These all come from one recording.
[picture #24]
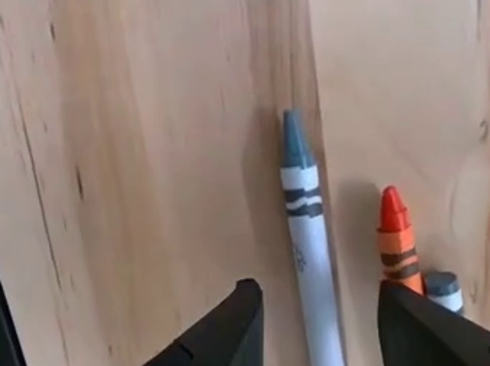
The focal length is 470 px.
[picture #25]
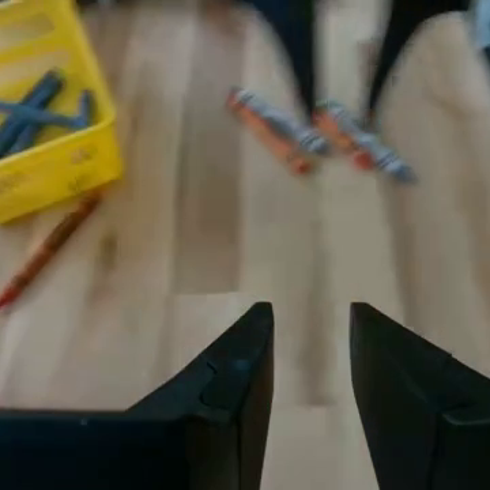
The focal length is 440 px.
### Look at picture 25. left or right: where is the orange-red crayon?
left

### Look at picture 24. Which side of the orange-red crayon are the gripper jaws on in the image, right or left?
left

